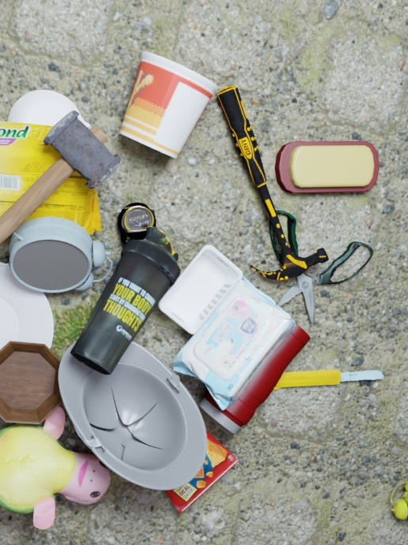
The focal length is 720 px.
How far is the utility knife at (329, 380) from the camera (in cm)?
123.1
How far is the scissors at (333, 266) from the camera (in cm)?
120.9
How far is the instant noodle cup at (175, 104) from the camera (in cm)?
108.1
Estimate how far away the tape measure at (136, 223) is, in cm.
112.9
